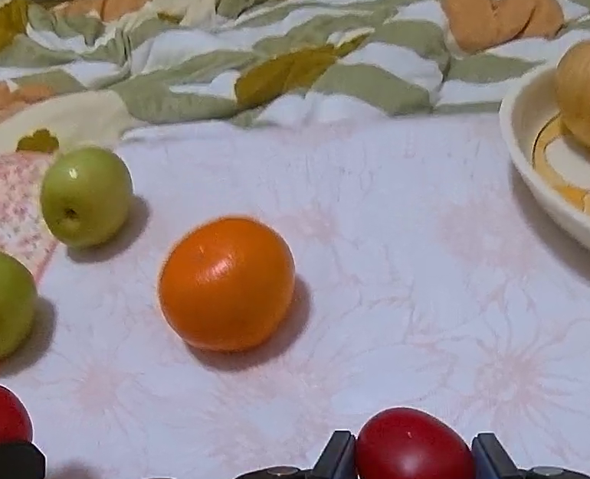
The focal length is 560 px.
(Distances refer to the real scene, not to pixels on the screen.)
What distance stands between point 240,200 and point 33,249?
0.445ft

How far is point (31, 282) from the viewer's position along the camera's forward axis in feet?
0.887

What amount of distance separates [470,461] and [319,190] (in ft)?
0.684

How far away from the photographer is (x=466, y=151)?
1.038 feet

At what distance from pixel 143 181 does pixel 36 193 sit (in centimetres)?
9.0

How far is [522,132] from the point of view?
0.943 feet

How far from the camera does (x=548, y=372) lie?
0.207m

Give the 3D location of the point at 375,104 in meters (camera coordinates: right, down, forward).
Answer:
(0.089, -0.158, 0.650)

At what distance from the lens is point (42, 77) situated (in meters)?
0.926

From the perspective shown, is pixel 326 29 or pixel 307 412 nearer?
pixel 307 412

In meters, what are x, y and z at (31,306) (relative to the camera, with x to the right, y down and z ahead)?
(-0.135, 0.029, 0.266)

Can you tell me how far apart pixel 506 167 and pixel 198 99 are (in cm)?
56.6

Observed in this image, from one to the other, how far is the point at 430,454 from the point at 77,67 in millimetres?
998

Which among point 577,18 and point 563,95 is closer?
point 563,95

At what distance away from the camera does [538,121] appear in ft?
1.003

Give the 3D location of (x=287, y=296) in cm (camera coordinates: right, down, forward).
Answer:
(-0.3, 2.3, 23.6)

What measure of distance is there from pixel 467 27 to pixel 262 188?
61.8cm

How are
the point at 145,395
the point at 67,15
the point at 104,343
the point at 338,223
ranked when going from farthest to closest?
the point at 67,15, the point at 338,223, the point at 104,343, the point at 145,395

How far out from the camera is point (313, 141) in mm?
349

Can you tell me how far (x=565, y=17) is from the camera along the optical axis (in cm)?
82.1

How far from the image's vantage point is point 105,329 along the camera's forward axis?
270mm

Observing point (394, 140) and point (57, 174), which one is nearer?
point (57, 174)

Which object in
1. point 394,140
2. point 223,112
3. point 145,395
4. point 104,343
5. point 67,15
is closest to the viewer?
point 145,395
